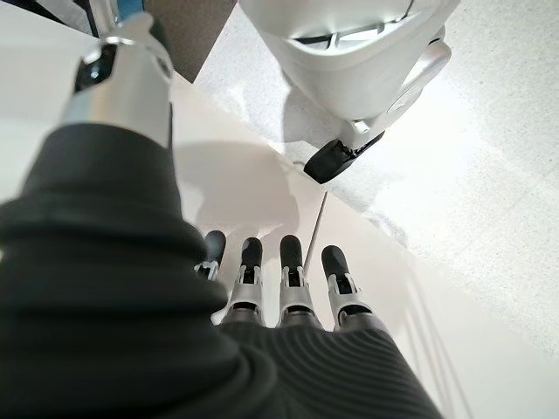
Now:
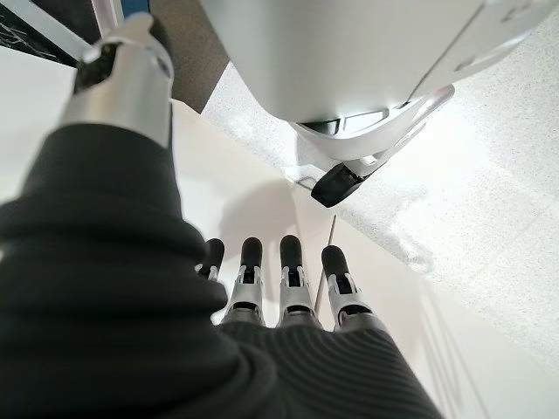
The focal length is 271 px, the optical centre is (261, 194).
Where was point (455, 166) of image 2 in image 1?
[447, 144]
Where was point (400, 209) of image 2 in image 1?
[391, 186]
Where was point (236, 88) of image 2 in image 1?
[229, 57]
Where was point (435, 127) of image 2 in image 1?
[430, 104]
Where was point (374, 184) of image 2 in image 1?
[366, 162]
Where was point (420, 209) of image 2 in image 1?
[410, 187]
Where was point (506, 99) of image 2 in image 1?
[501, 77]
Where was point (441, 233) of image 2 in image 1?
[429, 211]
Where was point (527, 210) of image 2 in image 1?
[514, 189]
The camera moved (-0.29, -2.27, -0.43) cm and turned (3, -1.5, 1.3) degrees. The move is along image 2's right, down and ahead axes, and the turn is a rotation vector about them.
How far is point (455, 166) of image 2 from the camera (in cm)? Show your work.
In image 1: (447, 144)
Lens distortion: too large to triangulate
Estimated depth ≈ 54.5 cm
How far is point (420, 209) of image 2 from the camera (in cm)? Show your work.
In image 1: (410, 187)
Lens distortion: small
Corrected for the turn = (410, 187) rotated by (-3, 1.5, -1.3) degrees = (419, 198)
Disparity in y = 198 - 209 = -11 px
Pixels from centre = 198 - 194 = 4 px
Depth = (focal length × move down - pixels from centre × move ahead) / disparity = (271 × (-2.27) - 4 × (-0.43)) / (-11) = (-615.17 - (-1.72)) / (-11) = -613.45 / (-11) = 55.8 cm
